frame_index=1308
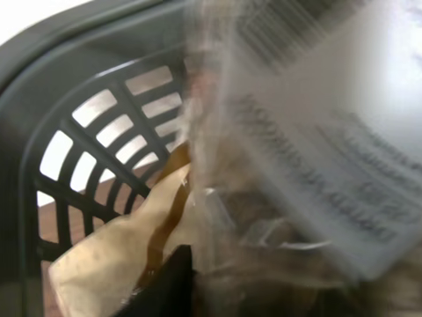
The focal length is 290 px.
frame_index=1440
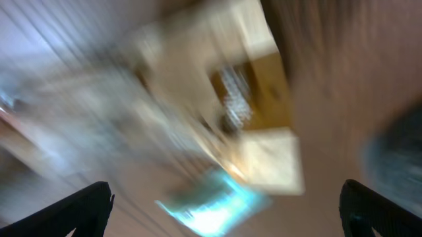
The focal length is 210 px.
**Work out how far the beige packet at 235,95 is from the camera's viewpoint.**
Roughly 0.167 m.

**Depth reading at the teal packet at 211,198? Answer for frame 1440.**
Somewhere near 0.229 m.

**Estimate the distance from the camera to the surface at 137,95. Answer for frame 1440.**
Approximately 0.133 m.

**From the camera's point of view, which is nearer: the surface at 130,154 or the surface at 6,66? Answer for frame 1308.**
The surface at 6,66, by the look of it.

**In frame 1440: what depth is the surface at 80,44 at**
That's 0.156 m.

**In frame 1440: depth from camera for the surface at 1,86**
About 0.156 m.

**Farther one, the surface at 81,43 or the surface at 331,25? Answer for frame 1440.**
The surface at 331,25 is further away.

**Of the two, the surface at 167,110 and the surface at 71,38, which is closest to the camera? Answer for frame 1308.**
Going with the surface at 71,38.

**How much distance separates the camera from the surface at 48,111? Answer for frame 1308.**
About 0.149 m from the camera.

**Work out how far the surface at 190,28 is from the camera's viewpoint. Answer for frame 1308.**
That's 0.154 m.

